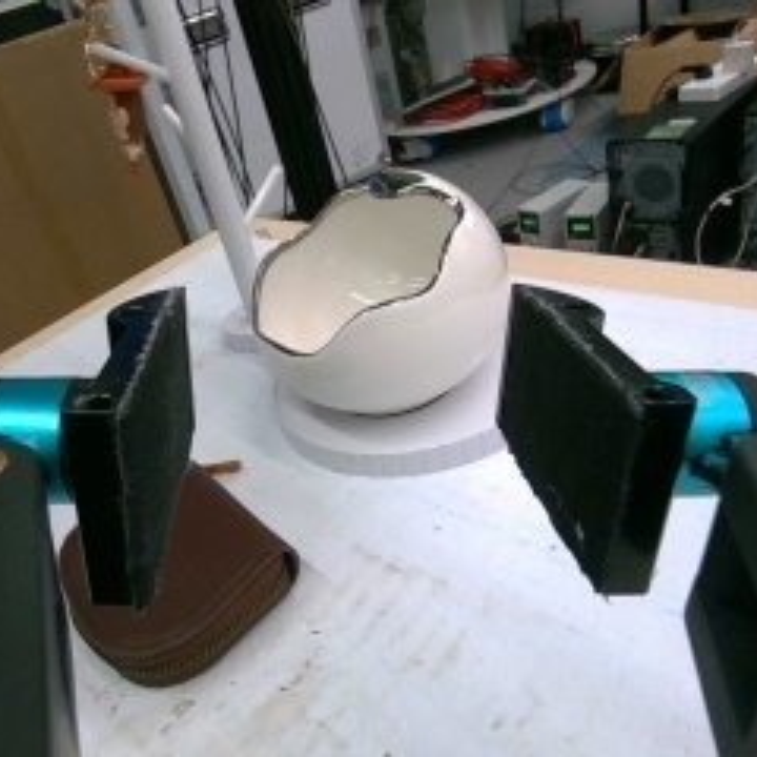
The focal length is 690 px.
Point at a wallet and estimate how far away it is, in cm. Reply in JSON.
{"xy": [231, 563], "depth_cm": 28.6}
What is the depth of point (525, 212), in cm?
178.4
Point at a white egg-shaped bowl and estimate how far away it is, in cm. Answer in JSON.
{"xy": [424, 326], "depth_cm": 30.6}
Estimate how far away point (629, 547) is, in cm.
8.6
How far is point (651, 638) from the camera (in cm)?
23.5
